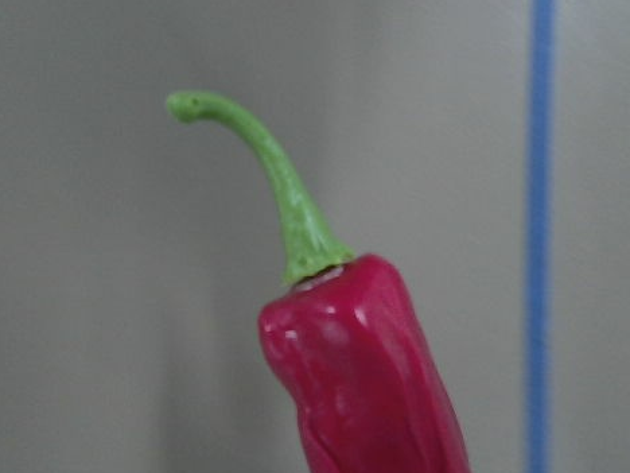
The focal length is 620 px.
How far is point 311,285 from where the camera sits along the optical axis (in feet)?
0.486

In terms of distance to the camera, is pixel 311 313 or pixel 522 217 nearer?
pixel 311 313

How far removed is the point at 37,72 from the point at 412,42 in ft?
0.507

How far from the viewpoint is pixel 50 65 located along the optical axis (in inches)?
10.35

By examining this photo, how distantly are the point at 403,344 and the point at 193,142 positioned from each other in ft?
0.510

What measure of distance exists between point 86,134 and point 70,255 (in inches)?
1.97

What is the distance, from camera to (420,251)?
0.841 feet

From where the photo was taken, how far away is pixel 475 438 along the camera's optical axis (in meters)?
0.257

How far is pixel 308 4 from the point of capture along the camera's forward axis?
0.258m

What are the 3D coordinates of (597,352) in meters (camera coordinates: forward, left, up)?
(0.254, -0.118, -0.049)

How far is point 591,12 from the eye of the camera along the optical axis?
0.831 feet

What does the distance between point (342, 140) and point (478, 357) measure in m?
0.106

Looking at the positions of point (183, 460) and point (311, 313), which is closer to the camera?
point (311, 313)

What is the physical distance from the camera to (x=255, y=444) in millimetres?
261

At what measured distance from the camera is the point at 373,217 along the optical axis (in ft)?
0.843

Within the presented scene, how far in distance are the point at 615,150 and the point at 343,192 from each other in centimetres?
11.6

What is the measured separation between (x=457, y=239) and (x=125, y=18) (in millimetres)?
164

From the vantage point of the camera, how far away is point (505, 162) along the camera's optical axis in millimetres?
255

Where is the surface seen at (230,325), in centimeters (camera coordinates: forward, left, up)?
(26.0, 3.4, -3.6)

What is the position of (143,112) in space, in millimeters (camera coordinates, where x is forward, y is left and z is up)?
(262, 70, 51)

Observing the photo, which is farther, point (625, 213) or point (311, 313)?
point (625, 213)
